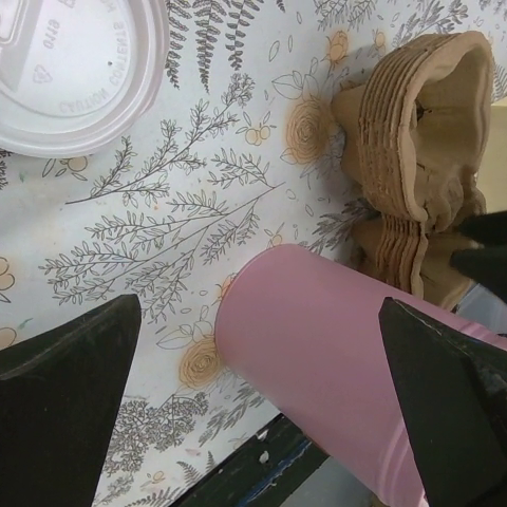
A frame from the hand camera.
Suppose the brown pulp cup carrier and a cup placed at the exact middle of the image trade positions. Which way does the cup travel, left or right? right
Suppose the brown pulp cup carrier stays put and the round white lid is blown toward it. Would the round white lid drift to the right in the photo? yes
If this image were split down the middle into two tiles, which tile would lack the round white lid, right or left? right
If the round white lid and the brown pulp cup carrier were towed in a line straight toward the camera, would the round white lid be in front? yes
